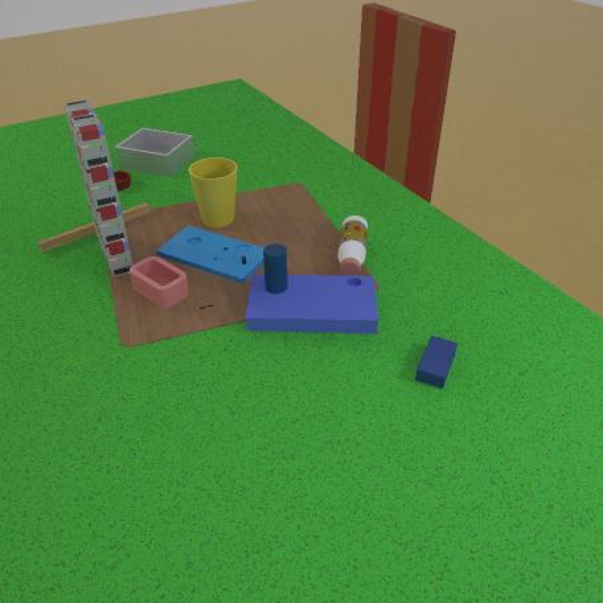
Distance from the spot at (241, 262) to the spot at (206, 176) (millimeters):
200 millimetres
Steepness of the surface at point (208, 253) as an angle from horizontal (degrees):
0°
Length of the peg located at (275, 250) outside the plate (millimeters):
64 millimetres
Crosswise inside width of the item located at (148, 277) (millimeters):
35 millimetres
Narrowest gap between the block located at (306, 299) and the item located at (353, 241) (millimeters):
15 millimetres
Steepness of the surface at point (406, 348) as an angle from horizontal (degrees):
0°
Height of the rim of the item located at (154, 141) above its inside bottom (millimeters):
41 millimetres
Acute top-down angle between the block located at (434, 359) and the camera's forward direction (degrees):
24°
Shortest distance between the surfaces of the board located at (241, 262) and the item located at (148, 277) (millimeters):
38 millimetres
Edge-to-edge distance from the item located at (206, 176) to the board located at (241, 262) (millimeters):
24 millimetres
